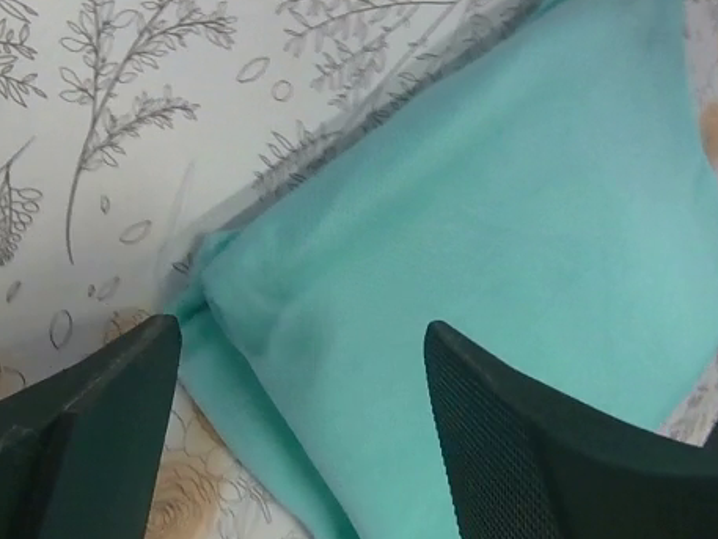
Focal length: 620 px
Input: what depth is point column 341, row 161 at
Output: About 0.180 m
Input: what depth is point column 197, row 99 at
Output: About 0.160 m
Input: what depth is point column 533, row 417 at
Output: About 0.089 m
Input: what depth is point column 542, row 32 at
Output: About 0.218 m
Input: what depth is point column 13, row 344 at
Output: About 0.141 m
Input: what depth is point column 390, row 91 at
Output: About 0.205 m
